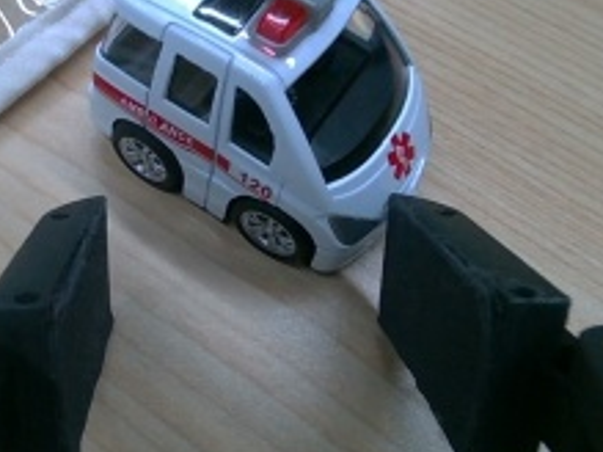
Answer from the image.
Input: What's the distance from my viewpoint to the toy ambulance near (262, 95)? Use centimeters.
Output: 8 centimeters
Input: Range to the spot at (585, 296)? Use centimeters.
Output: 13 centimeters
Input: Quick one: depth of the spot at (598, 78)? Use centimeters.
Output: 15 centimeters
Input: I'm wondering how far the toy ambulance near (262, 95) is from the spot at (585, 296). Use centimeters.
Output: 8 centimeters
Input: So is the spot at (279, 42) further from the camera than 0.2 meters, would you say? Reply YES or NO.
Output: NO
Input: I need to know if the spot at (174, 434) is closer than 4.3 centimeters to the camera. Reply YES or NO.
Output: NO
